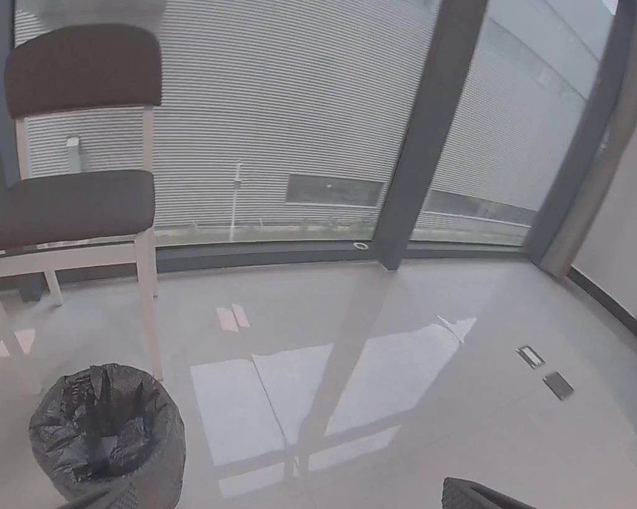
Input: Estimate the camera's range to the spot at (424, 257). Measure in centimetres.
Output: 173.3 centimetres
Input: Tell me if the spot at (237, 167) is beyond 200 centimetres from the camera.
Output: No
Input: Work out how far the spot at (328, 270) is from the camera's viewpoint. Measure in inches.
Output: 55.1 inches
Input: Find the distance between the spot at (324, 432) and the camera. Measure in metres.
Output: 0.708 metres
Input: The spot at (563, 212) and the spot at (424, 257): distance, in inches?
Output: 51.0 inches
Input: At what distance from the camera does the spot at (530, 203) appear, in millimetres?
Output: 2090 millimetres
